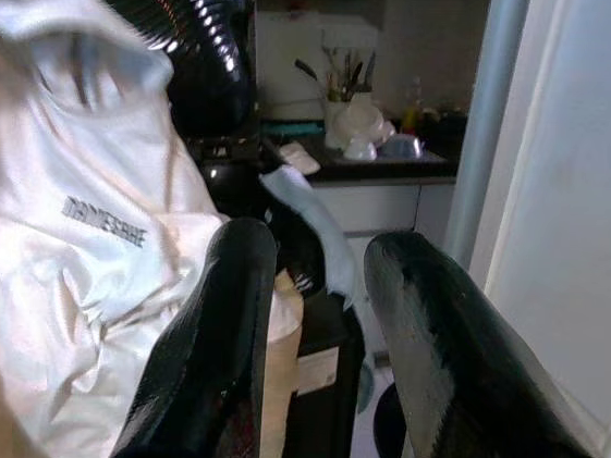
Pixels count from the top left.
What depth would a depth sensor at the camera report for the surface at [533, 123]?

0.298 m

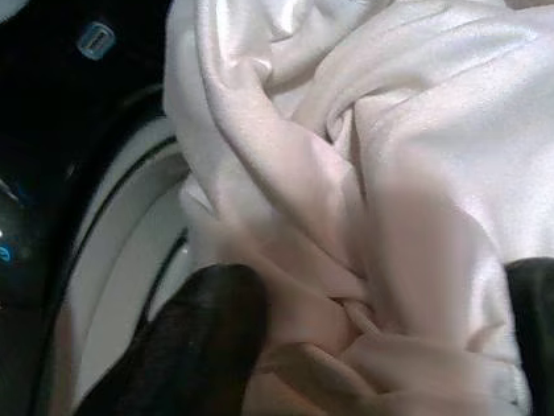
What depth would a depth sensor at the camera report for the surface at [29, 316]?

0.402 m

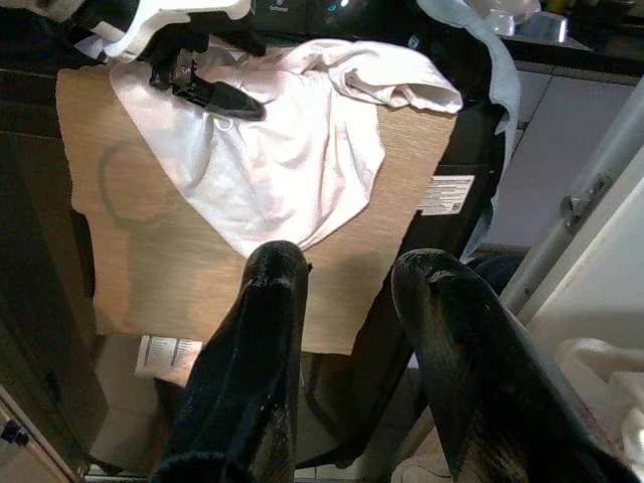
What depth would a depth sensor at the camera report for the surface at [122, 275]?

0.416 m

